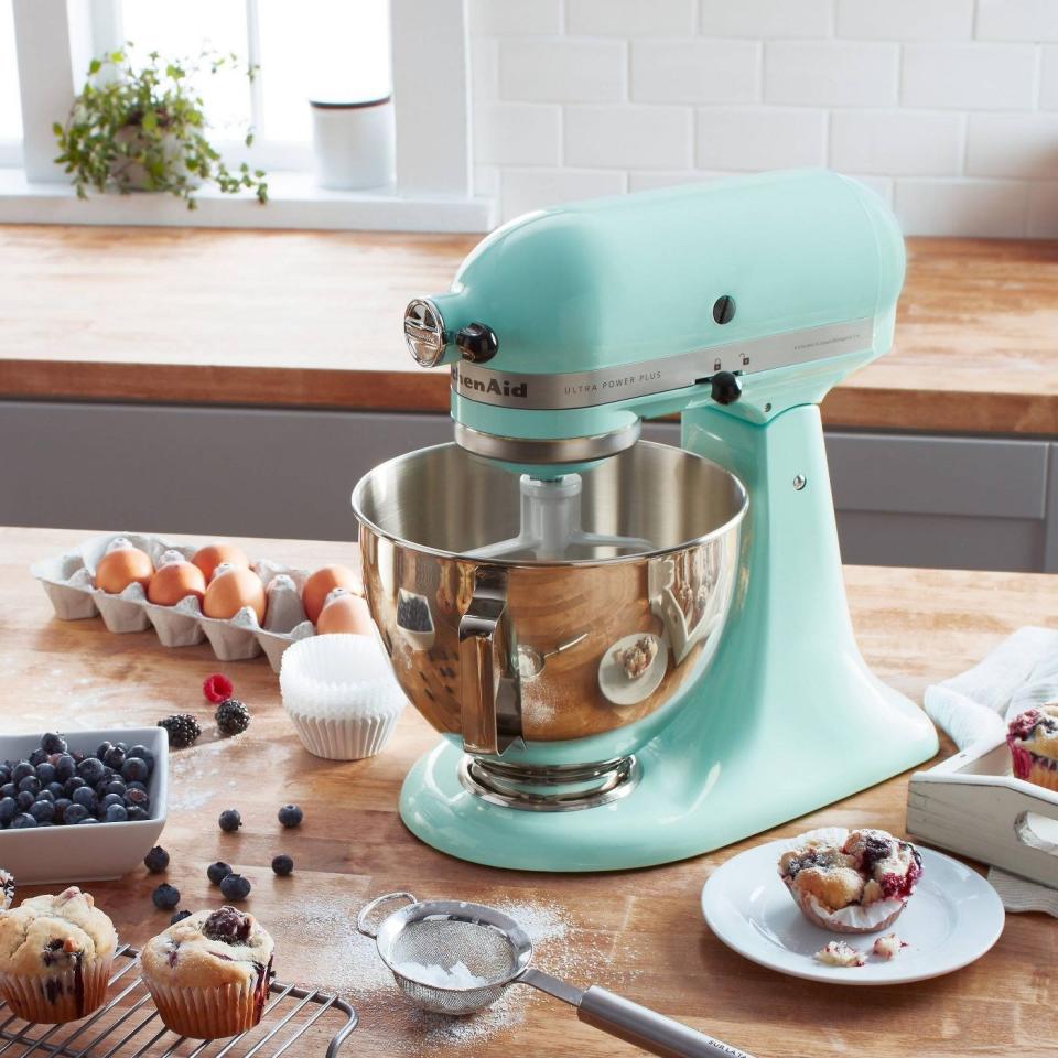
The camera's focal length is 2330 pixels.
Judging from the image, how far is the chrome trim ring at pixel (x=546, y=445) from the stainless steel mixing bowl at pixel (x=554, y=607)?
0.09 meters
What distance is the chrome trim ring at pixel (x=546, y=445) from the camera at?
1.25 meters
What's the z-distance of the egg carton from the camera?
1.54 meters
